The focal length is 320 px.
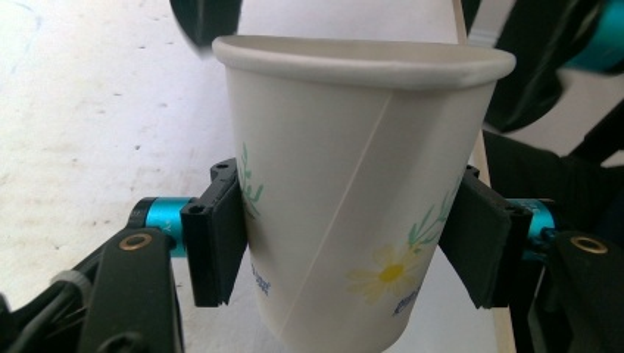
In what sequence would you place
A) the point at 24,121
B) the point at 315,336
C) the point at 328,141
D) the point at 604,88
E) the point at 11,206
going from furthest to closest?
1. the point at 604,88
2. the point at 24,121
3. the point at 11,206
4. the point at 315,336
5. the point at 328,141

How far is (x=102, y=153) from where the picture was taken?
186 millimetres

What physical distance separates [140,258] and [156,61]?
0.642 feet

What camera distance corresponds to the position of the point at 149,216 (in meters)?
0.080

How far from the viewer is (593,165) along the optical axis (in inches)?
12.44

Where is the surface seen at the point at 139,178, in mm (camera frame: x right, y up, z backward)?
(-98, -1, -180)

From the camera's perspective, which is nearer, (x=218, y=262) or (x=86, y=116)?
(x=218, y=262)

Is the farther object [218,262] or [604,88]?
[604,88]

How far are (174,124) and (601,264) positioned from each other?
201 millimetres

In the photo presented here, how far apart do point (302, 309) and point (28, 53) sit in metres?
0.263

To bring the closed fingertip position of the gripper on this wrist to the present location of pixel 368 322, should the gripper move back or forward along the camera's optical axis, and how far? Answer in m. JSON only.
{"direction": "back", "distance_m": 0.026}

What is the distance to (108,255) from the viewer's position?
2.48 inches

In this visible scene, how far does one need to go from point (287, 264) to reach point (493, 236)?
0.163 feet

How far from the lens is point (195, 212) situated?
0.076 m

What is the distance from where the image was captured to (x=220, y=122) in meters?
0.197

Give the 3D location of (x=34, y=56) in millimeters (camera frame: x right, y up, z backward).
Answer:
(-191, 82, -218)

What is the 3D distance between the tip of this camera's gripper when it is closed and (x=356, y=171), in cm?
5.3

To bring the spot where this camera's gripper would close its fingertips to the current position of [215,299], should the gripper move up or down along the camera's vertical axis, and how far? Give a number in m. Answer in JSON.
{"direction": "down", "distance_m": 0.023}

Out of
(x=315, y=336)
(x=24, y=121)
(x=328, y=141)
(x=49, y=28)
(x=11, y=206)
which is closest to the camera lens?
(x=328, y=141)

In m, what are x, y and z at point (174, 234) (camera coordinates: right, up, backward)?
(-0.034, -0.014, -0.078)

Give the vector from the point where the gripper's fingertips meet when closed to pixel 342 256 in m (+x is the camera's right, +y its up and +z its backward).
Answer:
(-0.003, -0.011, 0.040)

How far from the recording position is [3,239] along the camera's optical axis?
0.164 meters

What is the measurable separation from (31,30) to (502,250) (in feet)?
1.035

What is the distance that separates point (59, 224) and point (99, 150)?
0.046m

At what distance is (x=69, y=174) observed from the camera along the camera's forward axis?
18.0 cm

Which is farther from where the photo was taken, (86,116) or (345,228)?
(86,116)

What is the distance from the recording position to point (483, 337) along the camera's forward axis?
149mm
